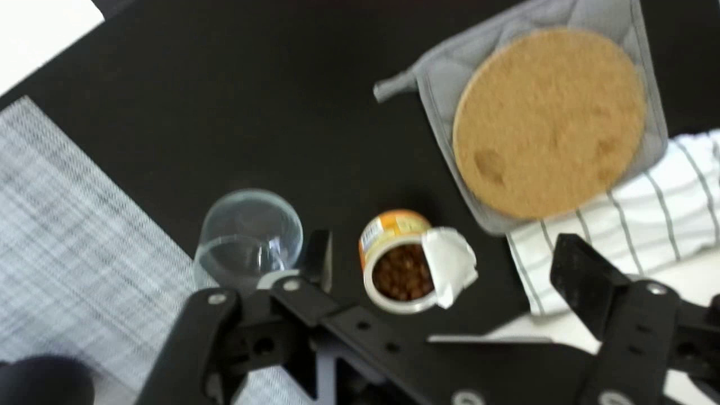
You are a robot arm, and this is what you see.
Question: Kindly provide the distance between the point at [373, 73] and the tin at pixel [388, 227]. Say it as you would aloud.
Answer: fourteen centimetres

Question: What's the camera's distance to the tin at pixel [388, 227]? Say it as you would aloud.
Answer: forty centimetres

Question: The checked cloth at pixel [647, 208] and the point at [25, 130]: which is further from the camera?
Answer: the checked cloth at pixel [647, 208]

